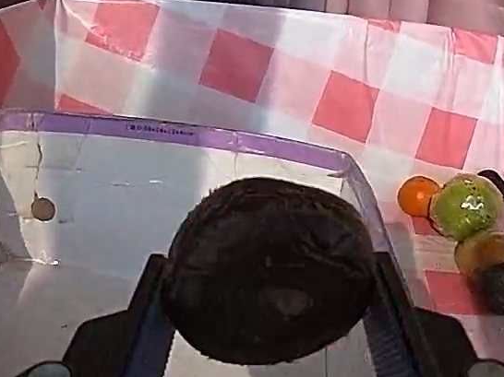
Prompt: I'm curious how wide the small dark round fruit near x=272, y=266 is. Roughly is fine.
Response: Best guess: 4 centimetres.

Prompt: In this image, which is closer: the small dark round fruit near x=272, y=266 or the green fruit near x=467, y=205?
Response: The small dark round fruit is nearer.

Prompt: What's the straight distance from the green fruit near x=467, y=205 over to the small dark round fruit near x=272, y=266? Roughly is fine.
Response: approx 39 centimetres

